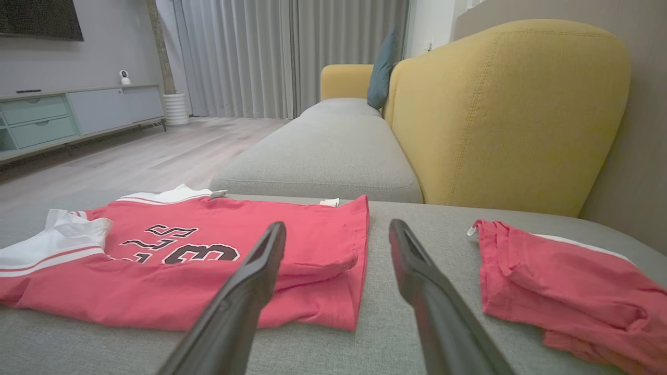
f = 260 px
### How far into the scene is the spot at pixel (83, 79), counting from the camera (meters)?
About 2.2m

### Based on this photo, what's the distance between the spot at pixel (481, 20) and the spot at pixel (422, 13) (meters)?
About 1.5m

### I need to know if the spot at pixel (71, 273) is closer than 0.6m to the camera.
Yes

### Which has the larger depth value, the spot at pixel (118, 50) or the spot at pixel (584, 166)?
The spot at pixel (118, 50)

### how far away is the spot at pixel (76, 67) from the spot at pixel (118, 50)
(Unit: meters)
About 0.5m

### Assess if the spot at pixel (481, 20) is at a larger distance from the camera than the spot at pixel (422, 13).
No

